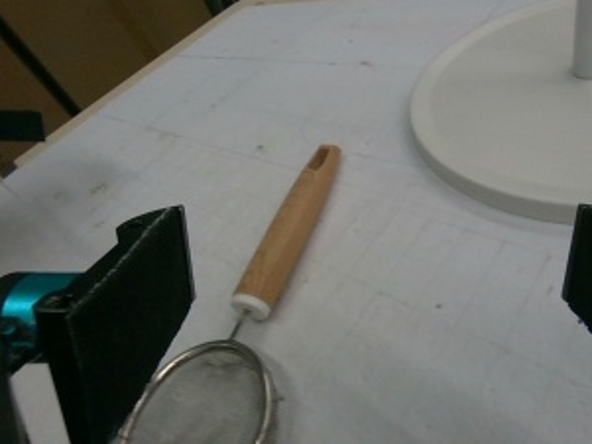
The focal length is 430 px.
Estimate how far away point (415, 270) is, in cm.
19.9
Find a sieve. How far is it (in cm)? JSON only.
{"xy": [209, 399], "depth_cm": 18.7}
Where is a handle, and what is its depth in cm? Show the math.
Pixel: (278, 252)
Opposite edges: (272, 221), (307, 238)
Apparent size = √((307 − 272)² + (238 − 221)²) = 39 px
True size ≈ 2.1 cm
Depth = focal length × true size / apparent size = 430 × 2.1 / 39 = 23.2 cm
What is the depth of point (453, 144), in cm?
23.3
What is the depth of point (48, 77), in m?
1.637
